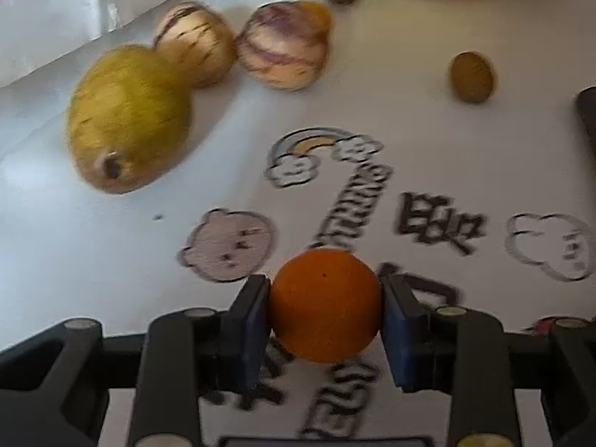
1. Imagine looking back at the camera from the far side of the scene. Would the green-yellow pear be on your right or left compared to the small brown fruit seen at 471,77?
right
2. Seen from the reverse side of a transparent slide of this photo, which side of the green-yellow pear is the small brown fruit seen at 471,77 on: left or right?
left
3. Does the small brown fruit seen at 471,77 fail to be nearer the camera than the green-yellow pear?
yes
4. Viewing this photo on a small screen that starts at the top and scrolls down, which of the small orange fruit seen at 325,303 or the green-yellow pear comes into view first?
the green-yellow pear
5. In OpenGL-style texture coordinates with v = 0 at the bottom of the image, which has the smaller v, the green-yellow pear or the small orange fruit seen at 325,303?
the small orange fruit
